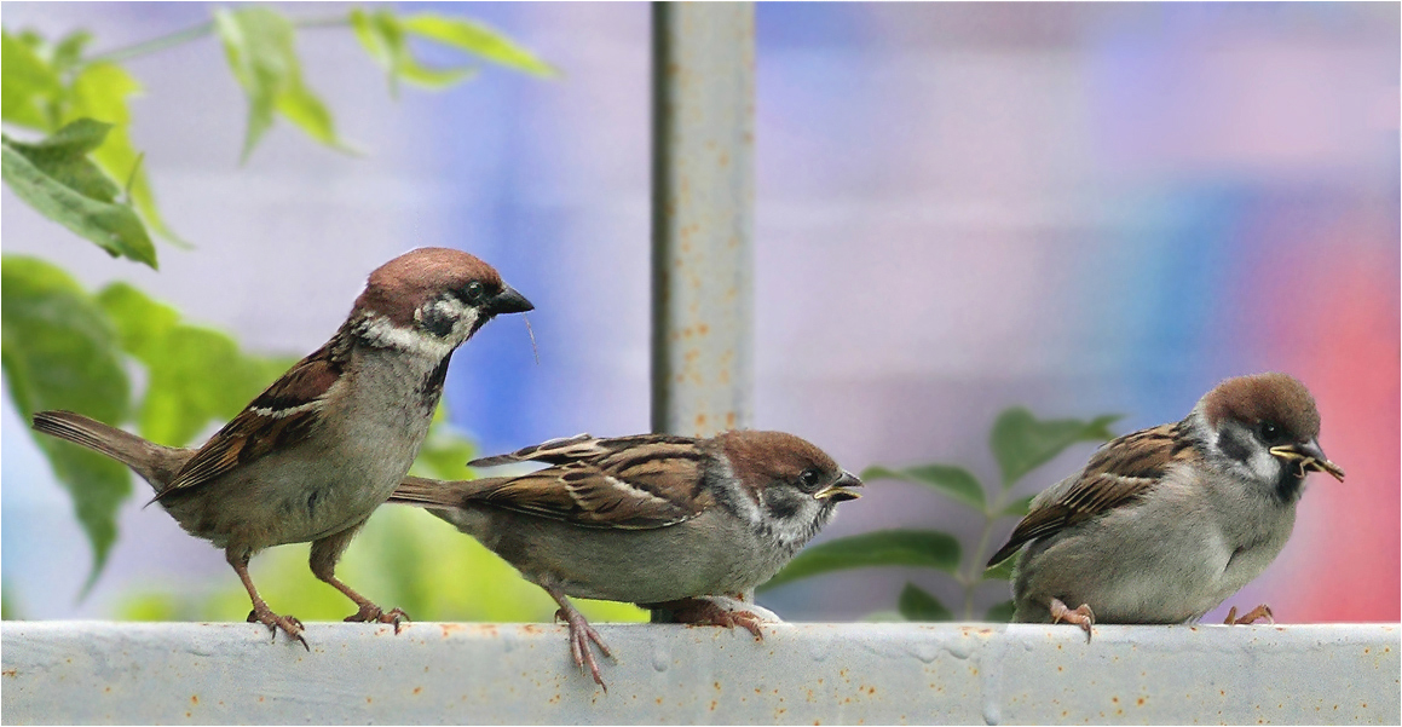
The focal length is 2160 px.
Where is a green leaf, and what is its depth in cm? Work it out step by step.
Position in the image: (873, 553)
Opposite edges: (760, 587), (958, 543)
Apparent size = √((958 − 760)² + (587 − 543)²) = 203 px
True size ≈ 5.5 cm
Depth = focal length × true size / apparent size = 2160 × 5.5 / 203 = 58.5 cm
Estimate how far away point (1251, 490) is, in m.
0.552
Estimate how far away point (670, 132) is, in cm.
59.0
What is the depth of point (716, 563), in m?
0.523
